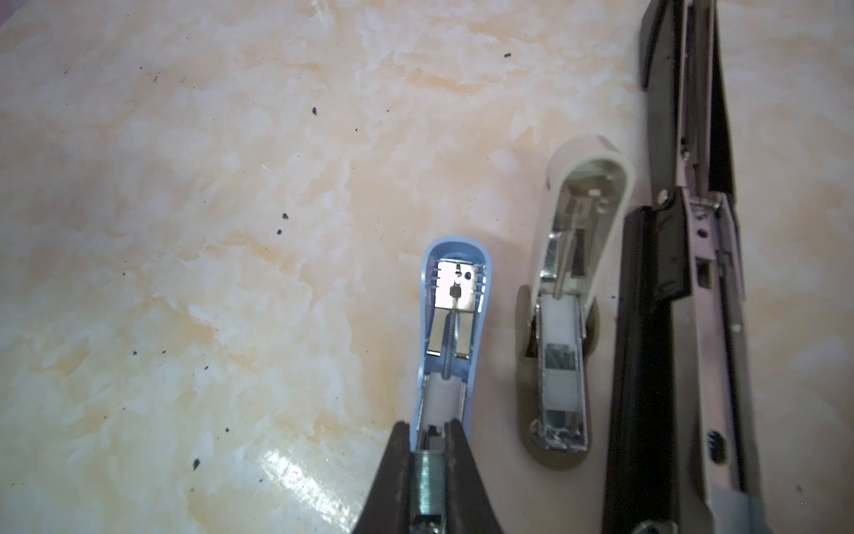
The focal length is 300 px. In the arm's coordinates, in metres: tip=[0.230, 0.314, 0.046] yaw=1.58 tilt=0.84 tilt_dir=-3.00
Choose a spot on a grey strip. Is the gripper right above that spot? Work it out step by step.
Grey strip: pixel (428, 481)
Going straight down, the gripper lands at: (421, 438)
Offset right in the image ~ 0.005 m
Offset up in the image ~ -0.007 m
Image right, in the arm's axes = (cos(yaw), sin(yaw)) = (cos(1.58), sin(1.58)) = (-0.009, 1.000)
Image up, in the arm's axes = (-sin(yaw), cos(yaw)) = (-1.000, -0.009)
Move = offset right * image right + offset up * image up = 0.005 * (-0.009, 1.000) + (-0.007) * (-1.000, -0.009) = (0.007, 0.005) m
New position = tip + move = (0.230, 0.314) + (0.007, 0.005) = (0.237, 0.319) m
Distance to move = sqrt(0.007**2 + 0.005**2) = 0.009 m
Lined up (within 0.02 m)? 0.009 < 0.02, so yes
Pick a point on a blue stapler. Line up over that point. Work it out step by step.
Blue stapler: pixel (454, 297)
Going straight down, the gripper lands at: (421, 438)
Offset right in the image ~ 0.012 m
Offset up in the image ~ 0.045 m
Image right, in the arm's axes = (cos(yaw), sin(yaw)) = (cos(1.58), sin(1.58)) = (-0.009, 1.000)
Image up, in the arm's axes = (-sin(yaw), cos(yaw)) = (-1.000, -0.009)
Move = offset right * image right + offset up * image up = 0.012 * (-0.009, 1.000) + 0.045 * (-1.000, -0.009) = (-0.045, 0.012) m
New position = tip + move = (0.230, 0.314) + (-0.045, 0.012) = (0.185, 0.326) m
Distance to move = sqrt((-0.045)**2 + 0.012**2) = 0.047 m
Already lined up (within 0.02 m)? 0.047 >= 0.02, so no
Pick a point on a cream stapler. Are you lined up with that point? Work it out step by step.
Cream stapler: pixel (581, 221)
Going straight down, the gripper lands at: (421, 438)
Offset right in the image ~ 0.058 m
Offset up in the image ~ 0.062 m
Image right, in the arm's axes = (cos(yaw), sin(yaw)) = (cos(1.58), sin(1.58)) = (-0.009, 1.000)
Image up, in the arm's axes = (-sin(yaw), cos(yaw)) = (-1.000, -0.009)
Move = offset right * image right + offset up * image up = 0.058 * (-0.009, 1.000) + 0.062 * (-1.000, -0.009) = (-0.063, 0.057) m
New position = tip + move = (0.230, 0.314) + (-0.063, 0.057) = (0.167, 0.371) m
Distance to move = sqrt((-0.063)**2 + 0.057**2) = 0.085 m
Lined up (within 0.02 m)? 0.085 >= 0.02, so no
